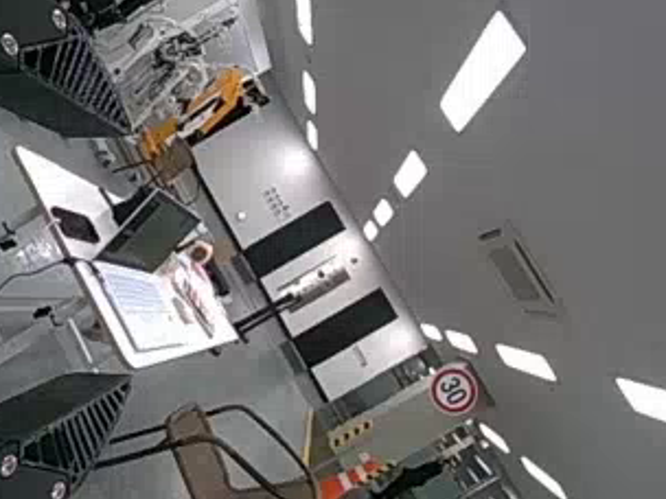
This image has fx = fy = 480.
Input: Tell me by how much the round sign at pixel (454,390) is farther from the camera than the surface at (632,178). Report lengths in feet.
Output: About 7.2 feet.
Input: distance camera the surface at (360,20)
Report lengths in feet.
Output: About 14.9 feet.
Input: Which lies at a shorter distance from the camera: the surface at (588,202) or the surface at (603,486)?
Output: The surface at (588,202).
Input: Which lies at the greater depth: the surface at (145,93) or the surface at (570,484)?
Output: The surface at (570,484).
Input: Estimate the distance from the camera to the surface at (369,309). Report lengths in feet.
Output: About 32.5 feet.
